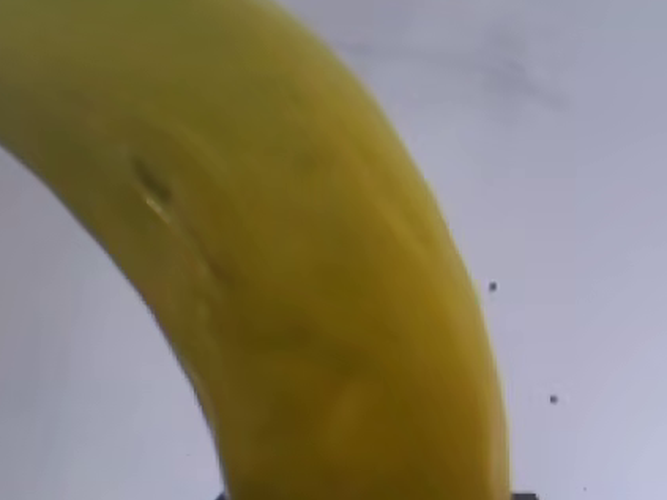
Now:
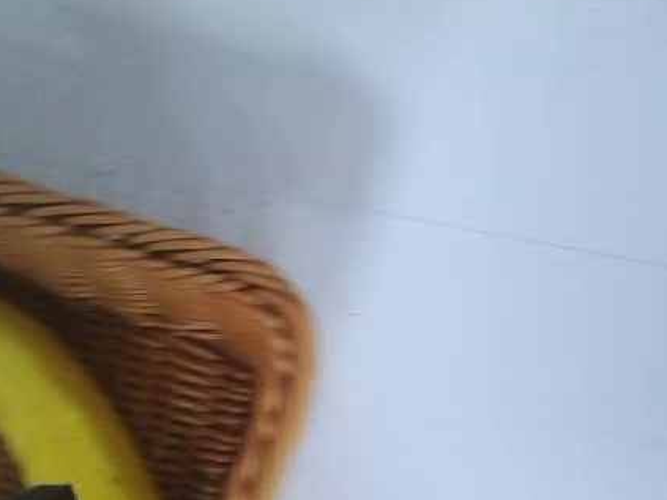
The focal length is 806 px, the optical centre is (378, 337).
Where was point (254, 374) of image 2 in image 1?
out of view
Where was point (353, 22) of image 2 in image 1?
out of view
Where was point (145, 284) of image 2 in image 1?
out of view
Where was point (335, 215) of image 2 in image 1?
out of view
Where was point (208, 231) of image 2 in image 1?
out of view
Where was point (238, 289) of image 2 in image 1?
out of view
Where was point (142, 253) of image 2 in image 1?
out of view
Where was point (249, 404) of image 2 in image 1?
out of view
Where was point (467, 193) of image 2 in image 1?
out of view
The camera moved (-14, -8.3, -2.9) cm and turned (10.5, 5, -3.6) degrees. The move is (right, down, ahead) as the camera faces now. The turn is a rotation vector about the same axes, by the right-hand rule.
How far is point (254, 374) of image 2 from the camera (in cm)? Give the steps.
In image 1: out of view, so can't triangulate
Depth by eye ≈ 32.7 cm
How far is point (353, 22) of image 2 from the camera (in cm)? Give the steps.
In image 1: out of view, so can't triangulate
Depth by eye ≈ 33.9 cm
